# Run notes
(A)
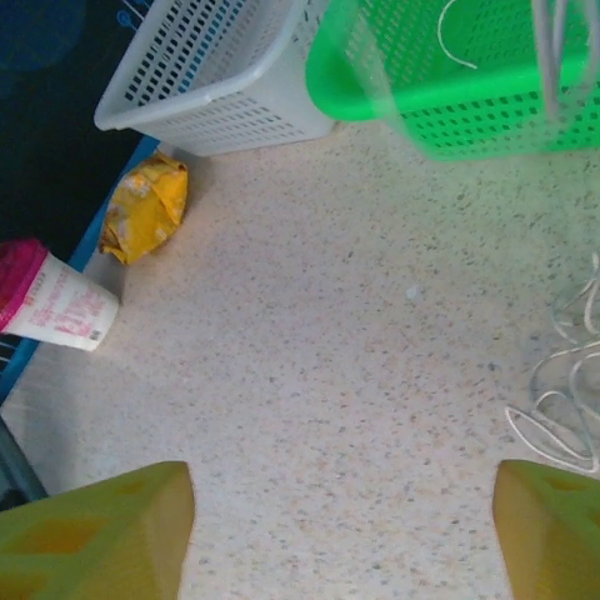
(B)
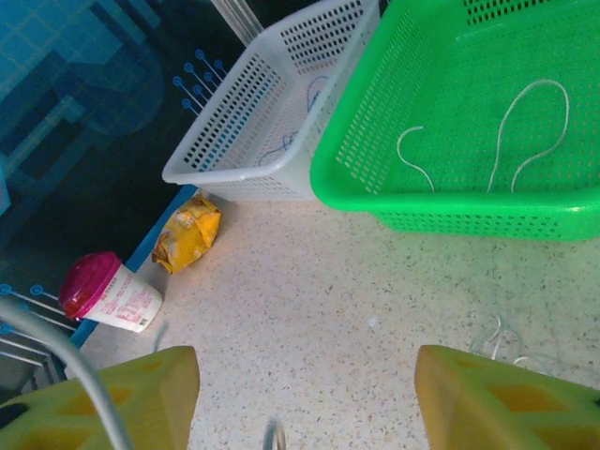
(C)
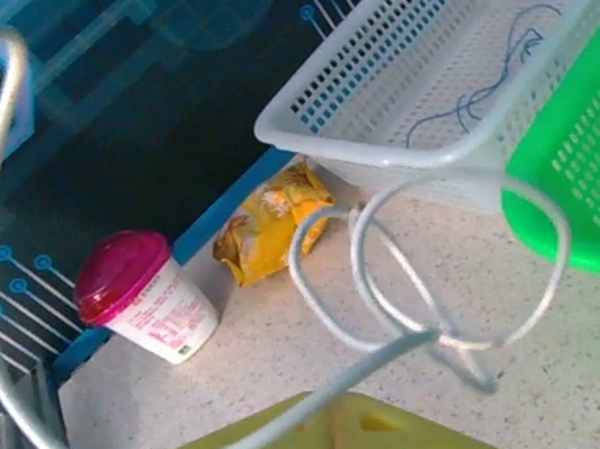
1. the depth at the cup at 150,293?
20.1 inches
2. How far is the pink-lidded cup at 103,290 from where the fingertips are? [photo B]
17.3 inches
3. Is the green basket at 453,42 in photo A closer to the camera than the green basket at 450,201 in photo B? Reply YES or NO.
NO
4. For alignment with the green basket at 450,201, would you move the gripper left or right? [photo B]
right
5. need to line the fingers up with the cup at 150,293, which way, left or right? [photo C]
left
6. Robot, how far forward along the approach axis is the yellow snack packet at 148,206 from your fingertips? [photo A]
15.9 inches
